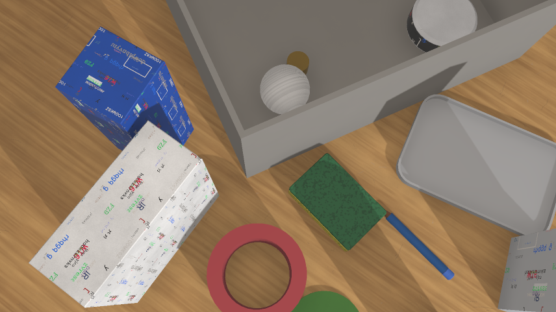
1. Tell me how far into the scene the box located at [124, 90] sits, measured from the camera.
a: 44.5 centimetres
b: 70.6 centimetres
a
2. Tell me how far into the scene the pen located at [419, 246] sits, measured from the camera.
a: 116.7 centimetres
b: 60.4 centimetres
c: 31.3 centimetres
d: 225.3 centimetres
b
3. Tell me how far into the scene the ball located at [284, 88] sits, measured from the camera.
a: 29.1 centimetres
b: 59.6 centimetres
b
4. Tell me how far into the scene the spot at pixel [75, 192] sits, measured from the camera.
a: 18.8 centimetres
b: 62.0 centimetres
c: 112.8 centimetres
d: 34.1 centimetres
b
